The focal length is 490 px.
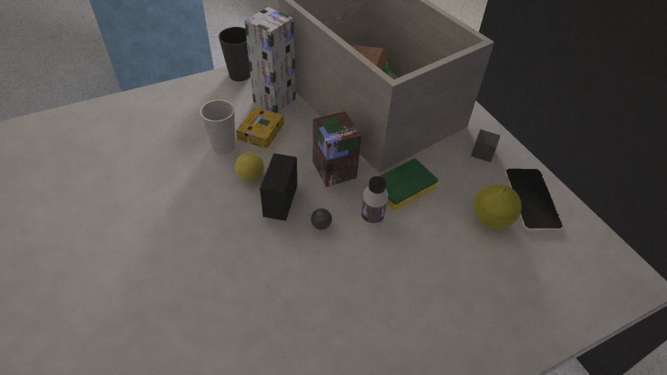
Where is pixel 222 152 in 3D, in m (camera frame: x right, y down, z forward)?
(-0.234, -0.073, 1.037)

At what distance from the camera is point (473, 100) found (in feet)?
3.495

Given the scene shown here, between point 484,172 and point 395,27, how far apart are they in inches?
16.07

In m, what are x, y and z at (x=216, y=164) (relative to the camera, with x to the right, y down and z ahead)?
(-0.243, -0.049, 1.022)

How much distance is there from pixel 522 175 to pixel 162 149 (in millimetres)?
755

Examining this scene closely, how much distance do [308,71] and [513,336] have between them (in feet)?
2.205

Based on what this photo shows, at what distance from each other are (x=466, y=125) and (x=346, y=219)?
1.275ft

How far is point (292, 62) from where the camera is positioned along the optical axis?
108.8 cm

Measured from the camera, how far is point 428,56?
111.5 cm

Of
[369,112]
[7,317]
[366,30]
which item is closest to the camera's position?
[7,317]

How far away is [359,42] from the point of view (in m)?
1.280

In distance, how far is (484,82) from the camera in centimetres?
165.5

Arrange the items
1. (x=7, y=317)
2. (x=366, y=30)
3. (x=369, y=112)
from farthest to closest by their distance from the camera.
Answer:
(x=366, y=30), (x=369, y=112), (x=7, y=317)

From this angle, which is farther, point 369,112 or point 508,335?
point 369,112

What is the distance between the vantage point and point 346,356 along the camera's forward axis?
0.762 meters

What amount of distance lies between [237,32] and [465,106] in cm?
55.9

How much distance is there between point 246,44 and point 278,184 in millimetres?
423

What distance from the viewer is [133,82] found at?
2.221 metres

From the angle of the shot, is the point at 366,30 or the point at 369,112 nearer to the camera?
the point at 369,112

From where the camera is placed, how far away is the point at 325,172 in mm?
966

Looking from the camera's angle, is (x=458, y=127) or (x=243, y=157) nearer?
(x=243, y=157)

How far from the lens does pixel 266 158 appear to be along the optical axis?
3.403ft

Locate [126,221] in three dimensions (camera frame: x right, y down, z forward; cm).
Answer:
(-38.3, 6.3, 91.7)
